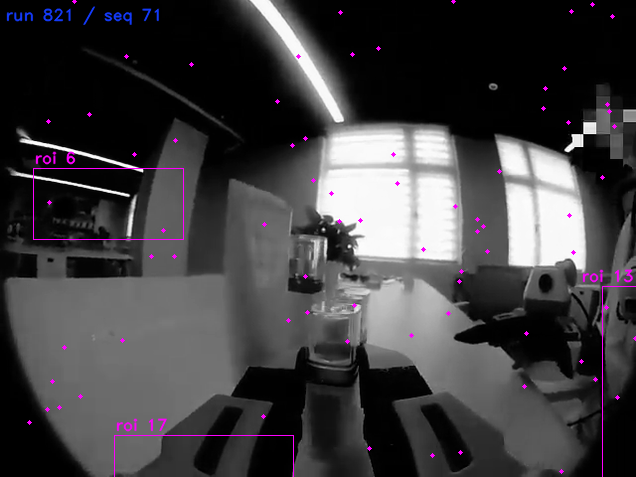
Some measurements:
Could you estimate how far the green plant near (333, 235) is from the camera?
About 94.5 centimeters.
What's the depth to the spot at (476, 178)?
About 193.4 centimeters.
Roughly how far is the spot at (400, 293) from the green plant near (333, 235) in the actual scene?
About 40.2 centimeters.
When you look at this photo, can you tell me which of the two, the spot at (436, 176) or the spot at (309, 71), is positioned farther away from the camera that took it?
The spot at (436, 176).
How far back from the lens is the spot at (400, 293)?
About 88.3 centimeters.
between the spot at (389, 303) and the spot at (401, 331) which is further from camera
The spot at (389, 303).
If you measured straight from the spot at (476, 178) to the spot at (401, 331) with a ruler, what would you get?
About 246.1 centimeters.
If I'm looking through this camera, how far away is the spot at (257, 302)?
About 11.2 centimeters.
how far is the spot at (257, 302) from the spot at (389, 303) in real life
About 61.7 centimeters.
